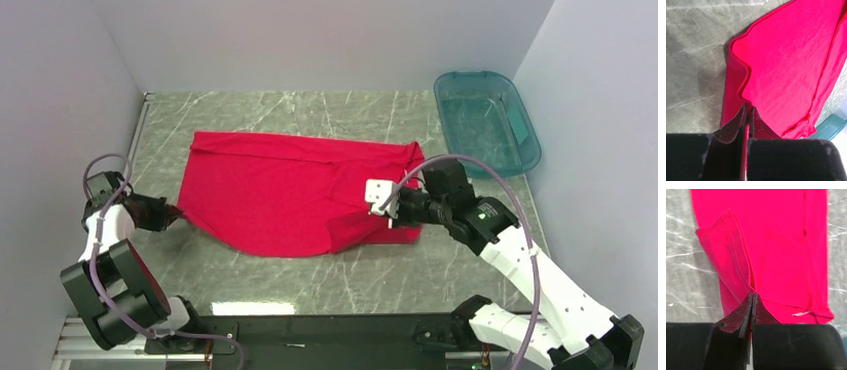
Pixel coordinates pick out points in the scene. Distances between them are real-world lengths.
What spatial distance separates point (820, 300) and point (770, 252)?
0.665ft

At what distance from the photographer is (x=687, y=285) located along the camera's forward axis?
0.299 meters

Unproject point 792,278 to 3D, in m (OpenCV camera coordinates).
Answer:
(0.096, -0.002, 0.389)

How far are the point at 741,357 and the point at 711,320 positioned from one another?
0.888ft

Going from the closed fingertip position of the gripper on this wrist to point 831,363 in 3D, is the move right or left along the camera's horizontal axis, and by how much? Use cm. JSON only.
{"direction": "right", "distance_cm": 1.8}

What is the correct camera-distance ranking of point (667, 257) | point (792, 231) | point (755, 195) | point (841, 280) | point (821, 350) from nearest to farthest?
point (821, 350), point (667, 257), point (755, 195), point (792, 231), point (841, 280)

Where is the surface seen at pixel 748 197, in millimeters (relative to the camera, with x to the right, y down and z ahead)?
(-20, -189, 341)

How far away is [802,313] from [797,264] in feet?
0.445

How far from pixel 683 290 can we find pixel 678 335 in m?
0.293

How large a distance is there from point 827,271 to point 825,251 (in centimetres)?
5.8

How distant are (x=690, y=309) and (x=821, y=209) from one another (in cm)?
42.8

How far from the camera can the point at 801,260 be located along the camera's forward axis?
39.6 centimetres

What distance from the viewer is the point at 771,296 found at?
367 mm

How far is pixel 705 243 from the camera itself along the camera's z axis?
0.795 feet

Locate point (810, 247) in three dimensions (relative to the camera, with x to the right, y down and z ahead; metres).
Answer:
(0.148, -0.089, 0.404)

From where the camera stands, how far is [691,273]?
0.301 metres

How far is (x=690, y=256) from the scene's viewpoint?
299 mm

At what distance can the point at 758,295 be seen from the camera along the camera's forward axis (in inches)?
5.53

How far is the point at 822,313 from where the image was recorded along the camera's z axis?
419mm

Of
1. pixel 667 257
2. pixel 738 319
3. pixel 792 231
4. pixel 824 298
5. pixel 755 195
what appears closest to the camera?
pixel 738 319

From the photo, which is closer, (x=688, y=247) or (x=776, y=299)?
(x=688, y=247)

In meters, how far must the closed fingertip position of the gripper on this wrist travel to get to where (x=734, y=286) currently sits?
0.074

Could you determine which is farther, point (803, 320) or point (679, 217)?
point (803, 320)

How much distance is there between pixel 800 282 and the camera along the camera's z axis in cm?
39.6

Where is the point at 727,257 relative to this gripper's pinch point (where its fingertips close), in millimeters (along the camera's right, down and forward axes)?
(-41, -51, 78)

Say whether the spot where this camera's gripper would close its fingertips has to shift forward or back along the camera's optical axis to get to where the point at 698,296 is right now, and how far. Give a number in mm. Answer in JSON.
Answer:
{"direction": "forward", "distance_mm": 158}

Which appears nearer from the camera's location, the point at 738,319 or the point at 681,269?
the point at 738,319
